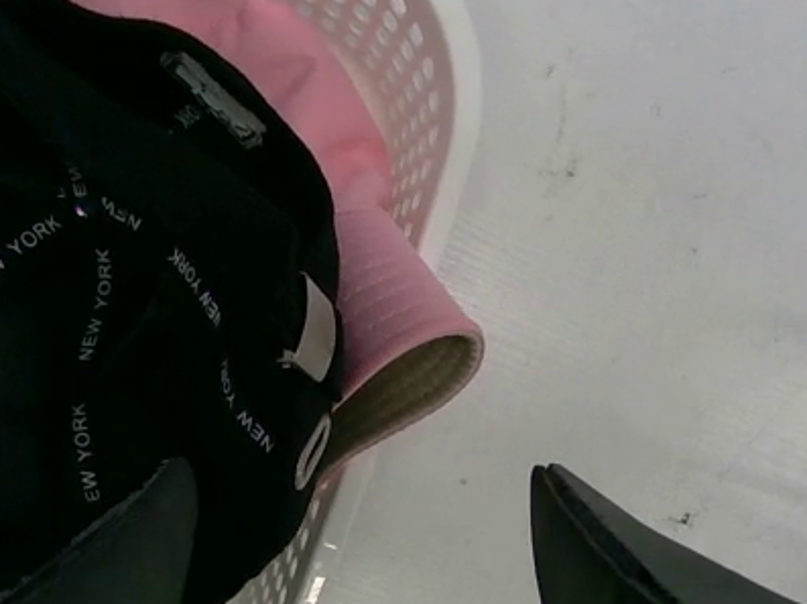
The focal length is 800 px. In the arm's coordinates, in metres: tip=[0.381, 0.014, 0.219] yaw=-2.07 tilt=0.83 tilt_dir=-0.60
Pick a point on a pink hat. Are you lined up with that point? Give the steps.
Pink hat: at (411, 342)
Going straight down, the gripper lands at: (345, 419)
Offset right in the image ≈ 0.015 m
Offset up in the image ≈ 0.024 m
Image right, in the arm's axes = (cos(yaw), sin(yaw)) = (cos(-2.07), sin(-2.07)) = (-0.479, -0.878)
Image up, in the arm's axes = (-sin(yaw), cos(yaw)) = (0.878, -0.479)
Move = offset right × image right + offset up × image up = 0.015 × (-0.479, -0.878) + 0.024 × (0.878, -0.479) = (0.014, -0.025) m
Target = tip + move = (0.381, 0.014) + (0.014, -0.025) = (0.395, -0.011) m
Length of the move = √(0.014² + (-0.025)²) = 0.029 m
Lined up (within 0.02 m)? 0.029 ≥ 0.02, so no
